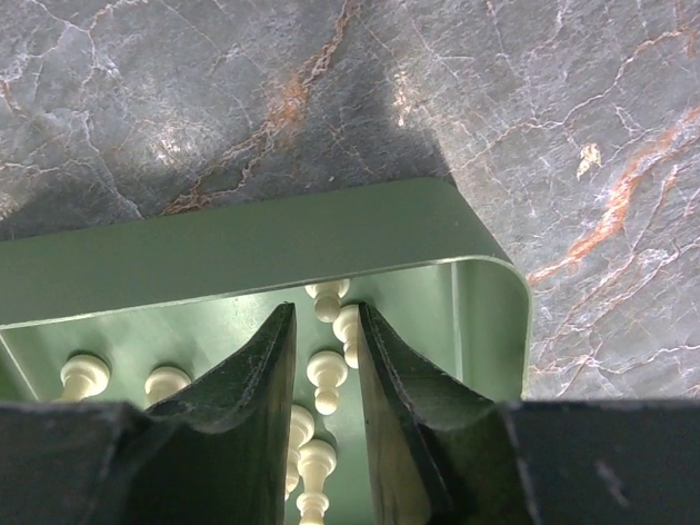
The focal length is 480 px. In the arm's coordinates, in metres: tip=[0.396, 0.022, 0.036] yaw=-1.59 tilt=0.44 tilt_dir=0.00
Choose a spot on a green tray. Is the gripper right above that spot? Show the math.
Green tray: pixel (152, 291)
Going straight down, the gripper lands at: (325, 311)
Error right in the picture: about -0.039 m
Error up in the picture: about 0.027 m
Picture right, in the arm's axes = (cos(yaw), sin(yaw)) = (cos(-1.59), sin(-1.59)) = (-0.019, -1.000)
Picture up, in the arm's axes = (-sin(yaw), cos(yaw)) = (1.000, -0.019)
Move = error right * picture right + error up * picture up = -0.039 * (-0.019, -1.000) + 0.027 * (1.000, -0.019) = (0.028, 0.038) m
Target = tip + move = (0.396, 0.022) + (0.028, 0.038) = (0.424, 0.060) m
Distance to move = sqrt(0.028^2 + 0.038^2) = 0.047 m
Lined up (within 0.02 m)? 0.047 >= 0.02, so no
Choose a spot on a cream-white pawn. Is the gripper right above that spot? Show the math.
Cream-white pawn: pixel (326, 372)
Going straight down, the gripper lands at: (325, 311)
Error right in the picture: about -0.001 m
Error up in the picture: about -0.036 m
Picture right, in the arm's axes = (cos(yaw), sin(yaw)) = (cos(-1.59), sin(-1.59)) = (-0.019, -1.000)
Picture up, in the arm's axes = (-sin(yaw), cos(yaw)) = (1.000, -0.019)
Move = error right * picture right + error up * picture up = -0.001 * (-0.019, -1.000) + (-0.036) * (1.000, -0.019) = (-0.036, 0.002) m
Target = tip + move = (0.396, 0.022) + (-0.036, 0.002) = (0.360, 0.024) m
Distance to move = sqrt((-0.036)^2 + 0.002^2) = 0.036 m
Lined up (within 0.02 m)? 0.036 >= 0.02, so no
